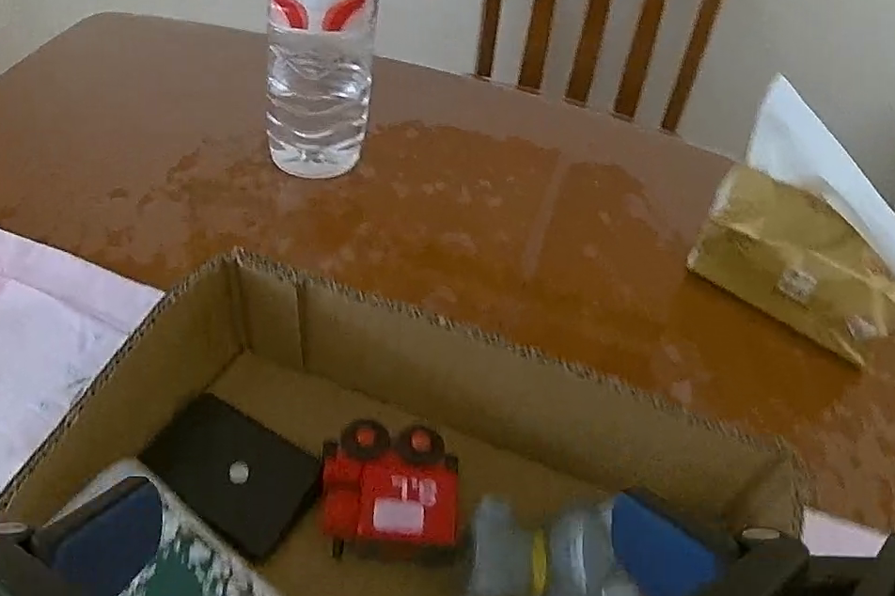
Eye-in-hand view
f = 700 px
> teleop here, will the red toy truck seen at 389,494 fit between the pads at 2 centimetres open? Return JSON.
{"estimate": false}
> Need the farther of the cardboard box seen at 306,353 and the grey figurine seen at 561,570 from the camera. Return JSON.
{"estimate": "cardboard box"}
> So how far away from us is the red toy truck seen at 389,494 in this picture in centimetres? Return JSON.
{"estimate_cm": 24.8}
